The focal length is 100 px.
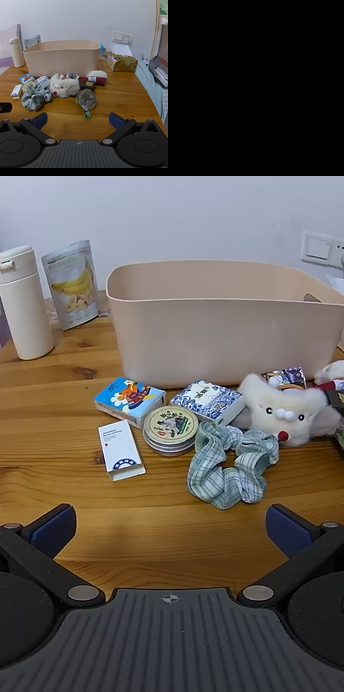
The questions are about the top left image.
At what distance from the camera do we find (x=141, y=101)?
0.266m

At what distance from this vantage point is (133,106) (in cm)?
25.2

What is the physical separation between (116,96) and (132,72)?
22.1 cm

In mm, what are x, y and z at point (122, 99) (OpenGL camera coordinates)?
(118, -46, -272)

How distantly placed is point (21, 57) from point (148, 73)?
69.8 centimetres

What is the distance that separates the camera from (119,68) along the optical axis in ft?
1.358

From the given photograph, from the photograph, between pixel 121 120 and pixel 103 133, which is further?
pixel 103 133

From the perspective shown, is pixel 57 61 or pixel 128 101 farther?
pixel 57 61

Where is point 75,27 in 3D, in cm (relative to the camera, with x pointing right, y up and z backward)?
(-5.7, 41.9, -62.9)

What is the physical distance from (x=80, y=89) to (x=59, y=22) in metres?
0.605

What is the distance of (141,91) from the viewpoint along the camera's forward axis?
1.025ft

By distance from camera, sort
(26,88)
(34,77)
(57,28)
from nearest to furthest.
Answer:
(26,88) → (34,77) → (57,28)

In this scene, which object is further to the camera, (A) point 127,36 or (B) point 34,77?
(A) point 127,36

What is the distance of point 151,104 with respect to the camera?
256 mm

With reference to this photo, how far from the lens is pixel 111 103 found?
0.259 meters

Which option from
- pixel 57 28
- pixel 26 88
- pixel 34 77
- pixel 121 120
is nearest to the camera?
pixel 121 120

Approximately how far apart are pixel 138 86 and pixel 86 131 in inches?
10.57

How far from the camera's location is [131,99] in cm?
27.7

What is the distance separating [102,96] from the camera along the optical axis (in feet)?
0.933

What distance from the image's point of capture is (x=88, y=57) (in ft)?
0.978

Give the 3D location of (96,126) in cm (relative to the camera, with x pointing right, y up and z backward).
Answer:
(3.0, -9.4, -19.9)

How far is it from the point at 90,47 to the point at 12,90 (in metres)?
0.390

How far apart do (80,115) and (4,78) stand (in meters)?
0.413
